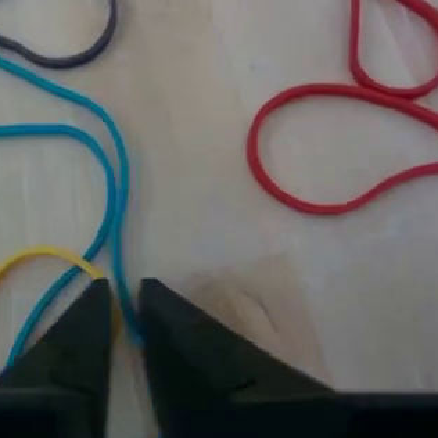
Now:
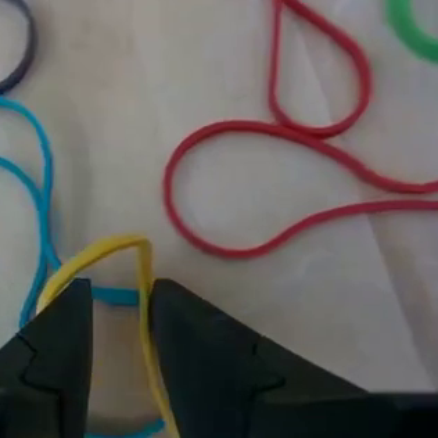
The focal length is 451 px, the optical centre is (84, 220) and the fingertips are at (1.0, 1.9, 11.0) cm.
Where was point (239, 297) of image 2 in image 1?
[327, 253]
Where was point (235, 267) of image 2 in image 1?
[323, 223]
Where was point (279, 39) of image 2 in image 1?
[359, 7]
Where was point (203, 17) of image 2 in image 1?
out of view
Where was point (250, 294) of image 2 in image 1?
[339, 250]
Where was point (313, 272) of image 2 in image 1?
[405, 228]
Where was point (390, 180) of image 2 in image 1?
out of view
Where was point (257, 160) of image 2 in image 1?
[340, 121]
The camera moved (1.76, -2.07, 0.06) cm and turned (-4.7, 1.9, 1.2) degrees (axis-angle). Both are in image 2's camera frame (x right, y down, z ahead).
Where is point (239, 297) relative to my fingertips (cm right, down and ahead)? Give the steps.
Match in image 1: (327, 253)
Lens distortion: small
Without the rotation = (327, 253) rotated by (4.7, -1.9, -1.2) degrees = (308, 211)
Disparity in y = 211 - 297 = -86 px
Pixels from centre = 211 - 220 = -9 px
Depth = (focal length * move down - pixels from centre * move ahead) / disparity = (451 * (-2.07) - (-9) * 0.06) / (-86) = (-933.57 - (-0.54)) / (-86) = -933.03 / (-86) = 10.8 cm
Right of the camera = (x - centre x) * depth / focal length = (239 - 84) * 10.8 / 451 = 3.7 cm
Down from the camera = (y - centre y) * depth / focal length = (297 - 220) * 10.8 / 451 = 1.8 cm
From the fingertips = (right, down, depth) - fingertips = (3.7, 1.8, 10.8) - (1.0, 1.9, 11.0) = (2.7, -0.1, -0.2) cm
Between the fingers? maybe
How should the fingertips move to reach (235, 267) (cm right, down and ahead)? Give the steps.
Match in image 1: (323, 223)
Lens distortion: small
Without the rotation = (323, 223) rotated by (4.7, -1.9, -1.2) degrees = (305, 181)
Disparity in y = 181 - 267 = -86 px
Pixels from centre = 181 - 220 = -39 px
Depth = (focal length * move down - pixels from centre * move ahead) / disparity = (451 * (-2.07) - (-39) * 0.06) / (-86) = (-933.57 - (-2.34)) / (-86) = -931.23 / (-86) = 10.8 cm
Right of the camera = (x - centre x) * depth / focal length = (235 - 84) * 10.8 / 451 = 3.6 cm
Down from the camera = (y - centre y) * depth / focal length = (267 - 220) * 10.8 / 451 = 1.1 cm
From the fingertips = (right, down, depth) - fingertips = (3.6, 1.1, 10.8) - (1.0, 1.9, 11.0) = (2.6, -0.8, -0.2) cm
Between the fingers? maybe
